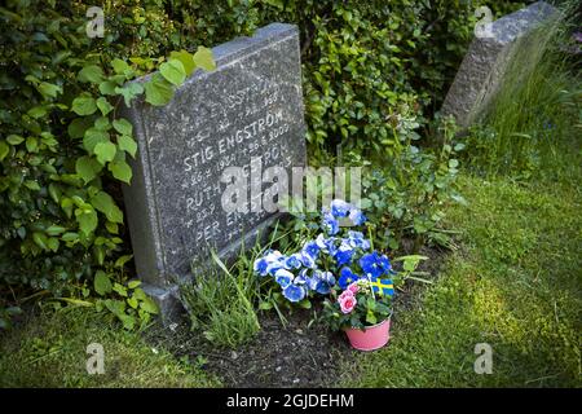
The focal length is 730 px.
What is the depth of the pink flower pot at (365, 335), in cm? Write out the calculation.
Edges: (345, 335), (390, 324)
Real size ≈ 19.2 cm
Size in the image = sqrt((390 - 345)^2 + (335 - 324)^2) = 46 px
Distance = focal length * real size / size in the image = 730 * 19.2 / 46 = 304.7 cm
